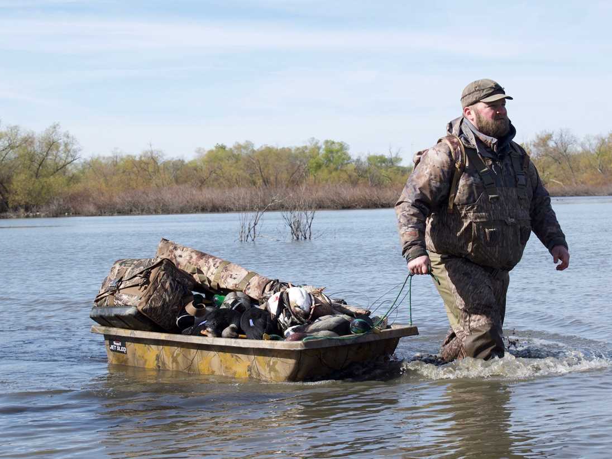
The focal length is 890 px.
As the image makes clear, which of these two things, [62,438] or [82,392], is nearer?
[62,438]

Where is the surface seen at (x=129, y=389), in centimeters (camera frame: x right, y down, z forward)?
(-156, 141, 783)

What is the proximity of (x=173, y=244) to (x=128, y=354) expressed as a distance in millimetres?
1262

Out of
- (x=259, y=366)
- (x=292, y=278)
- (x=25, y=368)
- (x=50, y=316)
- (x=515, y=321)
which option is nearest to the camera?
(x=259, y=366)

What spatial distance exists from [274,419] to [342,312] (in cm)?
181

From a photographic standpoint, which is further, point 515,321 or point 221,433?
point 515,321

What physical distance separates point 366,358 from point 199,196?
50099 millimetres

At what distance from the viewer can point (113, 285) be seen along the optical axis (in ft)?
28.1

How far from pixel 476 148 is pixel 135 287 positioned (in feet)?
11.3

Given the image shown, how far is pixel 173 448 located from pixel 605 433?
2806 mm

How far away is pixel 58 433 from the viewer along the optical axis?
641 cm

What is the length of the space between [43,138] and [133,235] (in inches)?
1773

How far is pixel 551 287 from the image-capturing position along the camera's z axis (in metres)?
14.0

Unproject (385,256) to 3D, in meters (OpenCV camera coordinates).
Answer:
(1.90, 0.64, 21.30)

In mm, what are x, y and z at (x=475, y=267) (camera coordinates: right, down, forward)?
(1311, 292, 6871)

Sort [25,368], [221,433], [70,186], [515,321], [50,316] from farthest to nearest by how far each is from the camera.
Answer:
[70,186], [50,316], [515,321], [25,368], [221,433]

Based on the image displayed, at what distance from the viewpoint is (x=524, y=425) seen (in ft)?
19.7

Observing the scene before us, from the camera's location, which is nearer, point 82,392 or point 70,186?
point 82,392

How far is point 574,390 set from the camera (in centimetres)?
694

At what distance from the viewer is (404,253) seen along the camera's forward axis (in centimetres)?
658

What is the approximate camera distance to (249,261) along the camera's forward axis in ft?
69.6

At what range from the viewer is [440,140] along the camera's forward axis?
6.92m

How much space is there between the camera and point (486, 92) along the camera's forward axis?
6768 millimetres
